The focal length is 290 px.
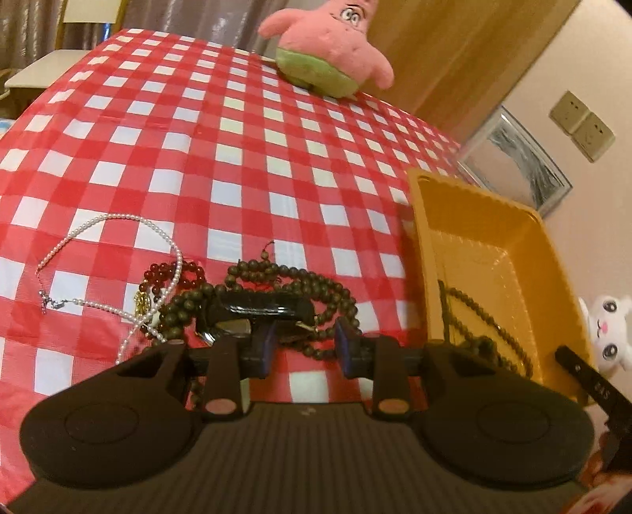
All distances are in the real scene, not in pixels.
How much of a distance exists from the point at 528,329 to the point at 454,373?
305mm

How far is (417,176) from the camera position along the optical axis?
0.30 metres

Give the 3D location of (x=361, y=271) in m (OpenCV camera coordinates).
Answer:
(0.048, 0.018, 0.261)

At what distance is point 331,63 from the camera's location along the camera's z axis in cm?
38.3

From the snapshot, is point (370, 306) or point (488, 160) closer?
point (370, 306)

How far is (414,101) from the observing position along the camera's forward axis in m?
0.58

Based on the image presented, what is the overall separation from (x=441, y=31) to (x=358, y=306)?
579 mm

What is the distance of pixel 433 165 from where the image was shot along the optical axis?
0.49 m

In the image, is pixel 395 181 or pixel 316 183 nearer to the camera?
pixel 316 183

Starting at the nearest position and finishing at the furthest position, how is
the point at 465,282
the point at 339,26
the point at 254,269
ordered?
the point at 254,269 → the point at 465,282 → the point at 339,26

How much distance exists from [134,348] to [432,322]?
7.49 inches

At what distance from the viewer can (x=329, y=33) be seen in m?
0.35

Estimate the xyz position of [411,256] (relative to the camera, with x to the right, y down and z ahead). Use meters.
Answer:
(0.111, 0.006, 0.303)

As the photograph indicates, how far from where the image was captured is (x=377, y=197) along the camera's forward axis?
33.7 cm

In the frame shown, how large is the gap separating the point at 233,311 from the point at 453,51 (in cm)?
66.5

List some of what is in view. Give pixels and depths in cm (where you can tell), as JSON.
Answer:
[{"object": "white plush", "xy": [606, 324]}, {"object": "pearl string", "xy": [119, 216]}, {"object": "checked cloth", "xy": [221, 150], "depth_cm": 27.1}, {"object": "yellow tray", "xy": [494, 222], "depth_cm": 32.6}, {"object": "black band", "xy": [263, 307]}, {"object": "pink plush", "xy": [328, 44], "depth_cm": 36.1}]

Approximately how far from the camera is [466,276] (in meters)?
0.30

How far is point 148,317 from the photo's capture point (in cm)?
14.8
